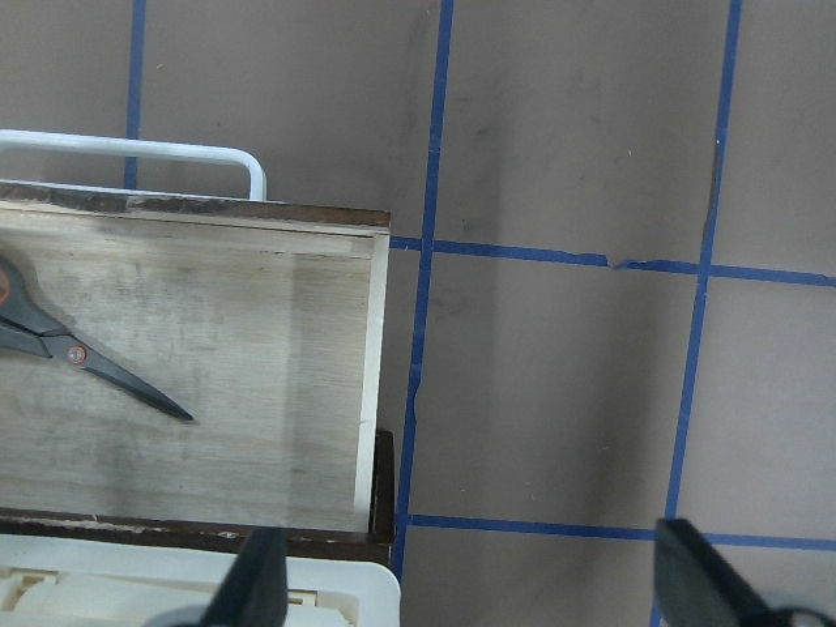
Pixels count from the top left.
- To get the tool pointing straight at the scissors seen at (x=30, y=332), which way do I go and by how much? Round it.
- 26 centimetres to the left, then 2 centimetres up
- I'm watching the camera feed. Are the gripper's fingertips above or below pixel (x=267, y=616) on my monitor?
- above
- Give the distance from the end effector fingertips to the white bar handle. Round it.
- about 33 centimetres
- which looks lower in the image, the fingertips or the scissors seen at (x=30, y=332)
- the fingertips
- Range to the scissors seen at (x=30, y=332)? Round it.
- about 38 centimetres
